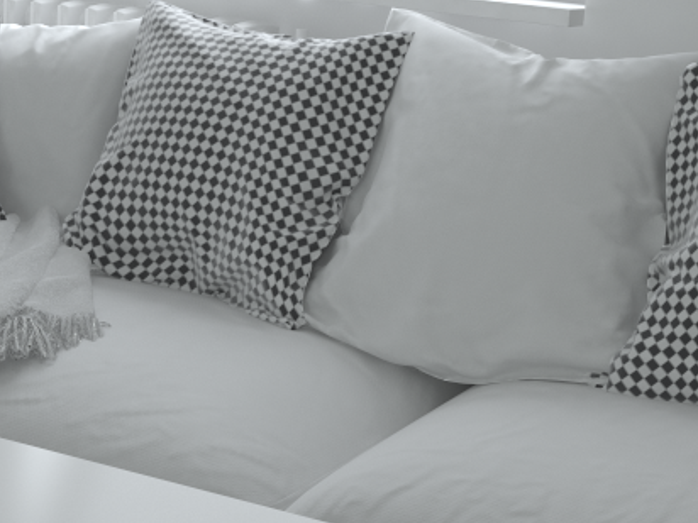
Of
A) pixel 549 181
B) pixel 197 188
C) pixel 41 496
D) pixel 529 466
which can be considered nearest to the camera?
pixel 41 496

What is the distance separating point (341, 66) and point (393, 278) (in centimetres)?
39

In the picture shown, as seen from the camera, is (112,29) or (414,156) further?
(112,29)

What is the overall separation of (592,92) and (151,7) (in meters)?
0.84

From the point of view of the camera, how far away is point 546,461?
1713 millimetres

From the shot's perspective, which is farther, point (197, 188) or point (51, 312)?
point (197, 188)

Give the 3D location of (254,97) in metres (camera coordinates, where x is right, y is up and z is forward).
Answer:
(-0.14, 0.25, 2.31)

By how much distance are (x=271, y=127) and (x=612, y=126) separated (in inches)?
20.5

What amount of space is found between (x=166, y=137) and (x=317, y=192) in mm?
263

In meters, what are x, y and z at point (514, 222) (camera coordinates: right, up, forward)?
(0.23, 0.05, 2.05)

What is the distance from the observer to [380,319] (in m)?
2.13

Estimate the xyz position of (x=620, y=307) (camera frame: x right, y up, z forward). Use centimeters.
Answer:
(37, -6, 200)

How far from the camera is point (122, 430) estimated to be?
185 cm

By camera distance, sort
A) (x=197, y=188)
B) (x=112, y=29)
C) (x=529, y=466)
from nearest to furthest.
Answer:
(x=529, y=466), (x=197, y=188), (x=112, y=29)

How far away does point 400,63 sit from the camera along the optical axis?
2.33 metres

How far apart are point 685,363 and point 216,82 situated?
88cm

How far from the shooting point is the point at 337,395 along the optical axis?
2.01 meters

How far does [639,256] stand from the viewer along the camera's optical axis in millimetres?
2039

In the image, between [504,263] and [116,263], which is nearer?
[504,263]

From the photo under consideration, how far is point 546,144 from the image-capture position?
2083 millimetres

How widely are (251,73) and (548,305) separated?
638 mm

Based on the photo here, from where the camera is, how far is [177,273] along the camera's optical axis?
237cm

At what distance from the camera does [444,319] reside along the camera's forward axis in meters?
2.07
